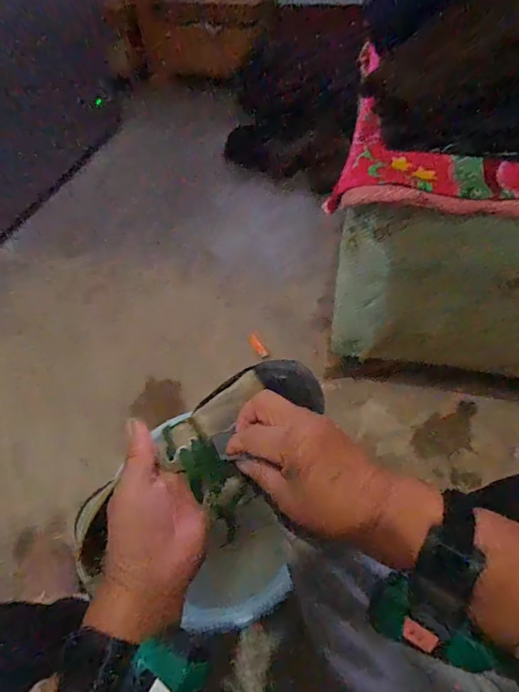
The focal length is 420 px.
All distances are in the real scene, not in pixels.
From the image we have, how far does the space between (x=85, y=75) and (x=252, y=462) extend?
36.33 inches

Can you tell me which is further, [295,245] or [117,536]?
[295,245]

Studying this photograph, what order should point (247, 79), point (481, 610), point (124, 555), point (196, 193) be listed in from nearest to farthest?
point (481, 610) → point (124, 555) → point (247, 79) → point (196, 193)

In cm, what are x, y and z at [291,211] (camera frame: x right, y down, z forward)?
(7.7, -32.4, 100.3)

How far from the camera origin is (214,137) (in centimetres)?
96.5

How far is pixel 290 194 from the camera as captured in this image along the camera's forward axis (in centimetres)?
98.9

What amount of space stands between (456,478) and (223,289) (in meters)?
0.688

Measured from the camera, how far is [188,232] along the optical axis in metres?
1.058

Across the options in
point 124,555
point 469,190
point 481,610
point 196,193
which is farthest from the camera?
point 196,193

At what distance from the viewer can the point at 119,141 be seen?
94.8cm

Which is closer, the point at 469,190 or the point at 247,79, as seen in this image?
the point at 469,190

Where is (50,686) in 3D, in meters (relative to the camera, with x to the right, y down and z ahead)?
(-0.131, 0.213, 0.261)

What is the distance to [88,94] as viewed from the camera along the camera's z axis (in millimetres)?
886

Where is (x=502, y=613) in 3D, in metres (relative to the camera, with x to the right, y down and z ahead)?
(0.146, 0.161, 0.250)

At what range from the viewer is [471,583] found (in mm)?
262

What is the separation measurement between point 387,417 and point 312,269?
1.292 ft

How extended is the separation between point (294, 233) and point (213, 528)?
817 millimetres

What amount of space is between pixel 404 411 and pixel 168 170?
30.62 inches

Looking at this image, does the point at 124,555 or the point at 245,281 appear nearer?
the point at 124,555

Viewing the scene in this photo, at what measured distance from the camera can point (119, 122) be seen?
0.931 metres

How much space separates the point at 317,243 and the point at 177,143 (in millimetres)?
398

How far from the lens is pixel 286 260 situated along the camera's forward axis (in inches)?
41.27

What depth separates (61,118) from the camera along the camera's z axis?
87.8 cm
